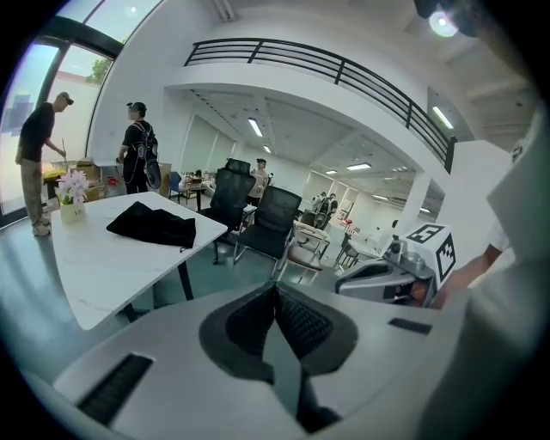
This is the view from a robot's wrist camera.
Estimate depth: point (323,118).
209.7 cm or so.

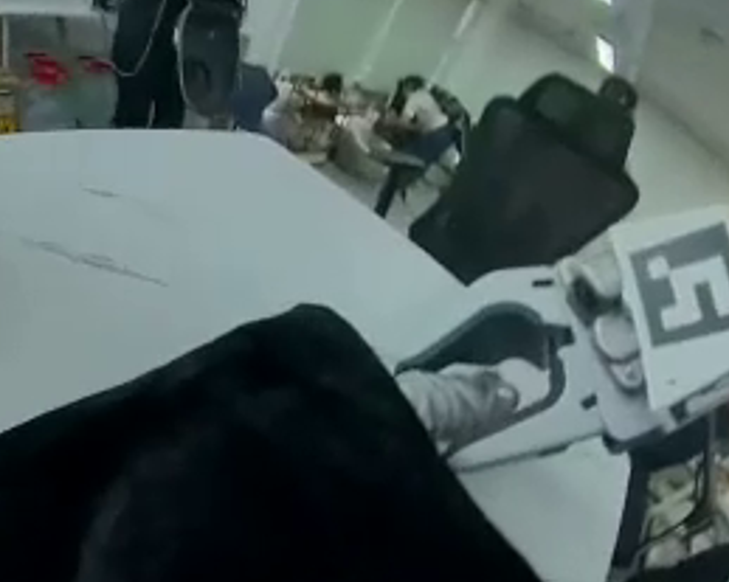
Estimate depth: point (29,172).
32.7 cm or so.

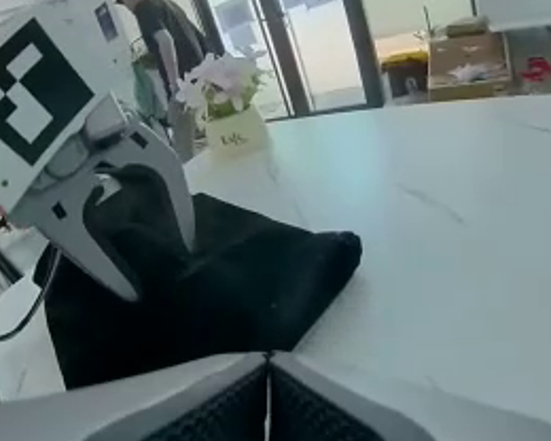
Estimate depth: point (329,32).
259.7 cm or so.

